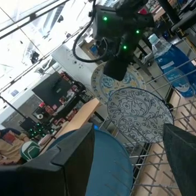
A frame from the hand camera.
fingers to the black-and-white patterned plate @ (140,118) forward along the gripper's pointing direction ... 39.4 cm.
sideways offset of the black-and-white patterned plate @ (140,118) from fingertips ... 7.1 cm right.
